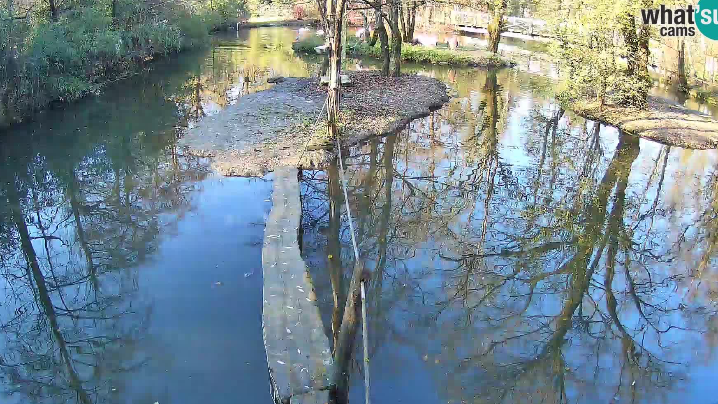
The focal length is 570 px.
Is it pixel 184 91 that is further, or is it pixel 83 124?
pixel 184 91

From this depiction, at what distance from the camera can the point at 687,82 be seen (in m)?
19.5

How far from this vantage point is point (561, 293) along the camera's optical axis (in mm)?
7087

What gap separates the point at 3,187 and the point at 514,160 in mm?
9879

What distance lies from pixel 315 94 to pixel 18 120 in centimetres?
766

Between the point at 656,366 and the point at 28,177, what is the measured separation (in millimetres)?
10728

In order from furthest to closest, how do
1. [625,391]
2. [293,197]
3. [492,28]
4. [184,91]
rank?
[492,28]
[184,91]
[293,197]
[625,391]

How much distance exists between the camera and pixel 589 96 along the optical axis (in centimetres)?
1734

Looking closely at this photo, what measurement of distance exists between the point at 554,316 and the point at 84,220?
23.0 ft

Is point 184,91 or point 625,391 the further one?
point 184,91

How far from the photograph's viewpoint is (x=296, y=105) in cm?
1513

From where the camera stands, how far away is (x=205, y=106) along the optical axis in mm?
16671

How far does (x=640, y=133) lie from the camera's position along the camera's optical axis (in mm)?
14369

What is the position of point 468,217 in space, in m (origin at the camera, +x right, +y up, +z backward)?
(1.77, -0.24, -9.16)

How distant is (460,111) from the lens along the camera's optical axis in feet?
54.4

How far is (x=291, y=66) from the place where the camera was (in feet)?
80.9

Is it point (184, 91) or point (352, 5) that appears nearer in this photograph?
point (184, 91)

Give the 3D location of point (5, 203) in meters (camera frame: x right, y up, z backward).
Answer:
(-5.91, -0.02, -9.47)

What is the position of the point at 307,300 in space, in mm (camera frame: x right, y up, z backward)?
(-534, -1028, -5914)

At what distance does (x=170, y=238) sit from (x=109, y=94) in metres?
11.8

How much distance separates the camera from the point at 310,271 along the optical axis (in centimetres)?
724

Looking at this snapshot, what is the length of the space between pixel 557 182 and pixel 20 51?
12192 mm

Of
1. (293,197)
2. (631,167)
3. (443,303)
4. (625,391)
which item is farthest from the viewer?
(631,167)
